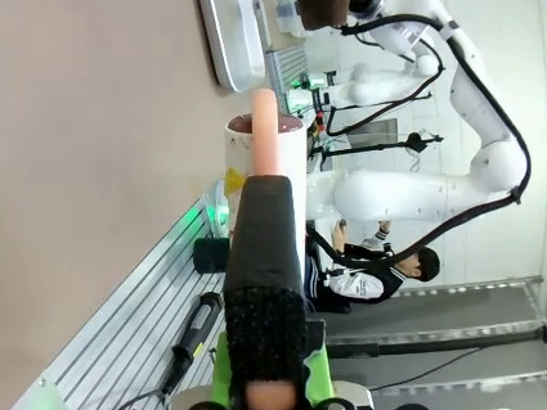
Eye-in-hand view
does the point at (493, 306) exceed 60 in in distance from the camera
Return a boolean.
true
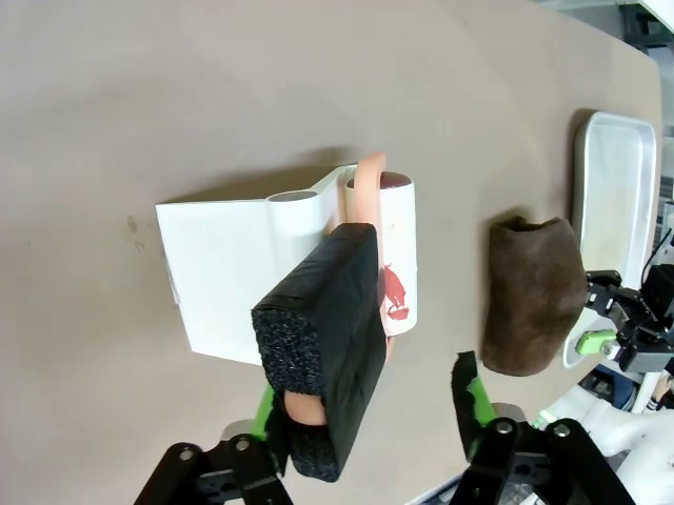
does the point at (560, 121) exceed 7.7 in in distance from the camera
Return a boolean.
true
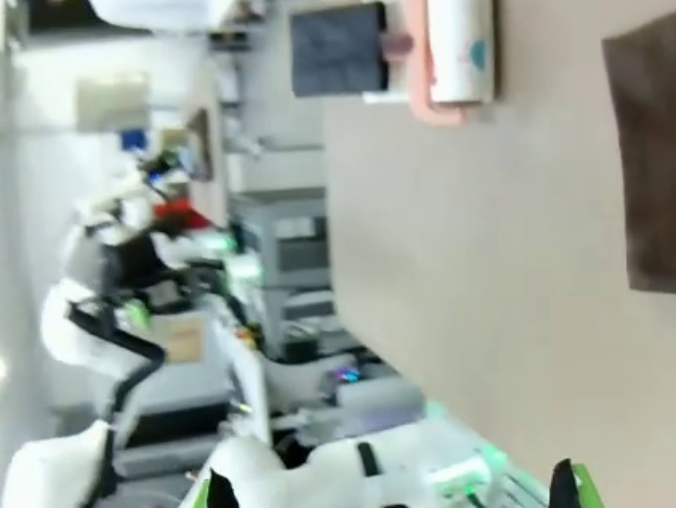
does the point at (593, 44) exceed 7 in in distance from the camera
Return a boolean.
true
